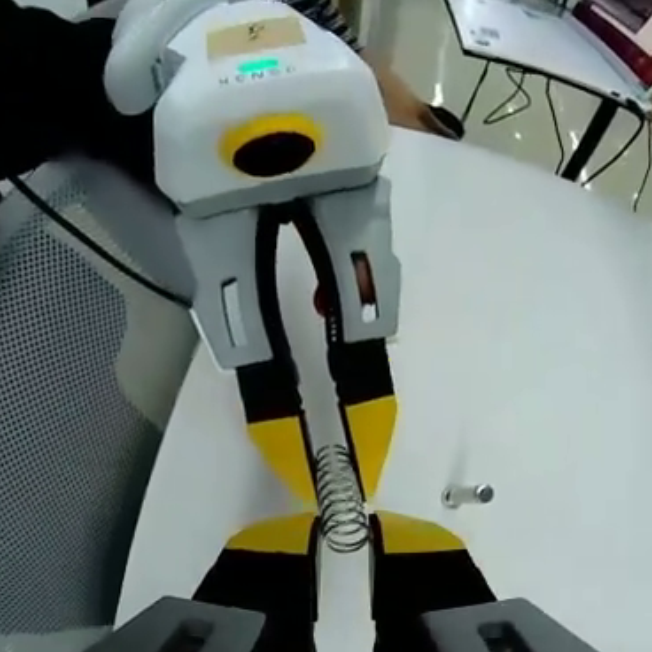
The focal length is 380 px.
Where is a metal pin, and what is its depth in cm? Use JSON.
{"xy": [456, 495], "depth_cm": 22.6}
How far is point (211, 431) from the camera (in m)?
0.259
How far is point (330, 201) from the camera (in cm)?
13.0
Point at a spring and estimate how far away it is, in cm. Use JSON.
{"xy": [342, 509], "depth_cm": 12.6}
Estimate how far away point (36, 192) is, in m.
0.154
